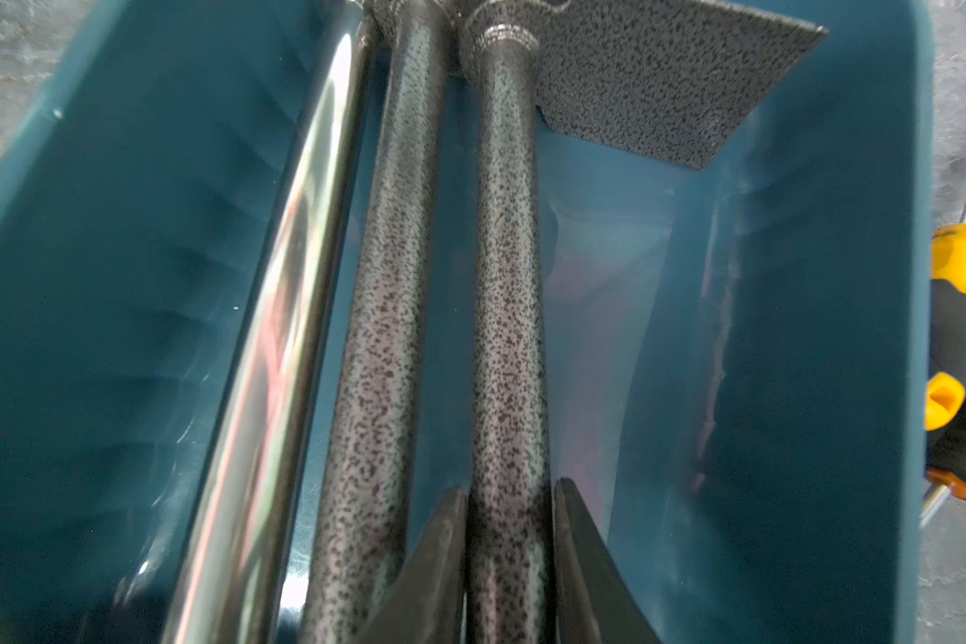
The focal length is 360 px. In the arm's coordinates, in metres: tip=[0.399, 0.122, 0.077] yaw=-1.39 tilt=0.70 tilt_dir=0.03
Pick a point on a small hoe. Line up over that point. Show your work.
Small hoe: at (504, 279)
Going straight down, the gripper lands at: (509, 520)
Error right in the image ≈ -0.002 m
Error up in the image ≈ 0.062 m
Image right, in the arm's axes = (cos(yaw), sin(yaw)) = (cos(-1.39), sin(-1.39)) = (0.180, -0.984)
Image up, in the arm's axes = (-sin(yaw), cos(yaw)) = (0.984, 0.180)
Move = error right × image right + error up × image up = -0.002 × (0.180, -0.984) + 0.062 × (0.984, 0.180) = (0.061, 0.013) m
Goal = tip + move = (0.399, 0.122) + (0.061, 0.013) = (0.460, 0.135) m
Distance to move = √(0.061² + 0.013²) = 0.062 m
Already lined up (within 0.02 m)? 0.062 ≥ 0.02, so no
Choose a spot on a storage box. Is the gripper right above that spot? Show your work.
Storage box: at (808, 334)
Going straight down, the gripper lands at: (509, 520)
Error right in the image ≈ 0.117 m
Error up in the image ≈ 0.054 m
Image right, in the arm's axes = (cos(yaw), sin(yaw)) = (cos(-1.39), sin(-1.39)) = (0.180, -0.984)
Image up, in the arm's axes = (-sin(yaw), cos(yaw)) = (0.984, 0.180)
Move = error right × image right + error up × image up = 0.117 × (0.180, -0.984) + 0.054 × (0.984, 0.180) = (0.074, -0.105) m
Goal = tip + move = (0.399, 0.122) + (0.074, -0.105) = (0.473, 0.017) m
Distance to move = √(0.074² + (-0.105)²) = 0.128 m
Lined up (within 0.02 m)? 0.128 ≥ 0.02, so no
